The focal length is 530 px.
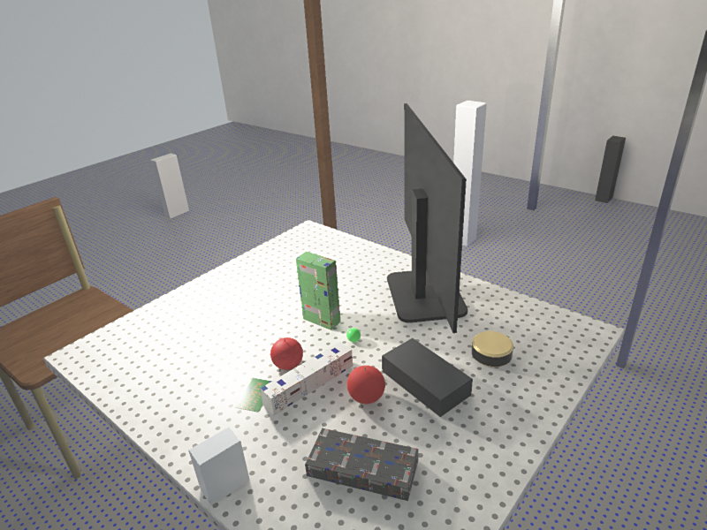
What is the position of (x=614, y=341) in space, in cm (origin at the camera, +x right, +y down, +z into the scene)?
(56.9, 16.7, 114.5)

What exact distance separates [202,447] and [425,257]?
66.0 centimetres

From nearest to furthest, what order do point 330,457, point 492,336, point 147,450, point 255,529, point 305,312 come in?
point 255,529 → point 330,457 → point 147,450 → point 492,336 → point 305,312

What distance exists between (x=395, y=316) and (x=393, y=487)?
1.606 feet

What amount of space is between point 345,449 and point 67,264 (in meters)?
1.607

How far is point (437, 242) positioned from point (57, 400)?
1911 mm

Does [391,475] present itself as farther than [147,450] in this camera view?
No

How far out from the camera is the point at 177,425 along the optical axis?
1.000 metres

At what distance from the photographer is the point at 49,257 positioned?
196.7cm

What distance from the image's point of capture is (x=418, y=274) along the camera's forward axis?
126.8 centimetres

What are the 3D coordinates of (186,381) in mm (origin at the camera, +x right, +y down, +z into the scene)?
(-352, 244, 1105)

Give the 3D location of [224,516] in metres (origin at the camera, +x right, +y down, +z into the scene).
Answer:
(-0.204, 0.398, 0.832)

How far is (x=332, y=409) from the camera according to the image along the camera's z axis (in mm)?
1015

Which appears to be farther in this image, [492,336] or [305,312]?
[305,312]

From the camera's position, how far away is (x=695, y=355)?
226.8 centimetres

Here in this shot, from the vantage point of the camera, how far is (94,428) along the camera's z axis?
208.0 cm

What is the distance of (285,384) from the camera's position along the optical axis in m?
1.016

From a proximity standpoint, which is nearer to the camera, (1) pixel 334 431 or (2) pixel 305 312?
(1) pixel 334 431

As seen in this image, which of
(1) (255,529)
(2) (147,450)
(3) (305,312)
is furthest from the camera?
(3) (305,312)

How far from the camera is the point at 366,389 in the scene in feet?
3.227

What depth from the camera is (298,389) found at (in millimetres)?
1027

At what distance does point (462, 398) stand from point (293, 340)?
0.363 meters

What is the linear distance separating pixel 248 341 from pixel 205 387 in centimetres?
15.9
